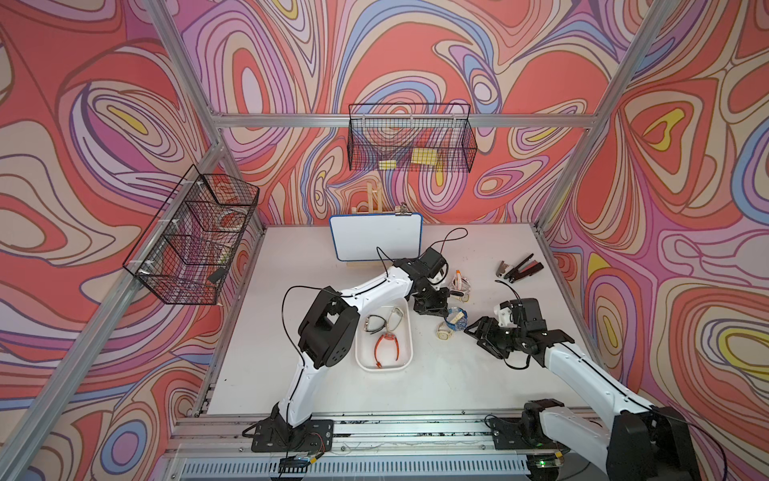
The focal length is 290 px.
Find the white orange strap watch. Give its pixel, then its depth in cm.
(459, 282), 98.7 cm
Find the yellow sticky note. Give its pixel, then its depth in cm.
(423, 156), 91.1 cm
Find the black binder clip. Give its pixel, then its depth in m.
(403, 212), 0.921 m
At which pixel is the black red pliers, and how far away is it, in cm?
(528, 266), 107.5 cm
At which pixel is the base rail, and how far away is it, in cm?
(209, 443), 74.4 cm
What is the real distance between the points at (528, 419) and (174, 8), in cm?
127.7
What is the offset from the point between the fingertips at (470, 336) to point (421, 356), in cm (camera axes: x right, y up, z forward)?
-14.1, -6.7, 2.8
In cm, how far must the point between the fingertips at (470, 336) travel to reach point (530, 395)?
21.6
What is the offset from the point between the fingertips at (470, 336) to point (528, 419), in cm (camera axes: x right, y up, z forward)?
7.5, -13.3, -19.5
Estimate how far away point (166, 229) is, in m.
0.697
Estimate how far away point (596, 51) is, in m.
0.790
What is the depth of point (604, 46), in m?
0.783
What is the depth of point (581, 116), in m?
0.910
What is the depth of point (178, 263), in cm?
74.8
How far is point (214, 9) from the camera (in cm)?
71.3
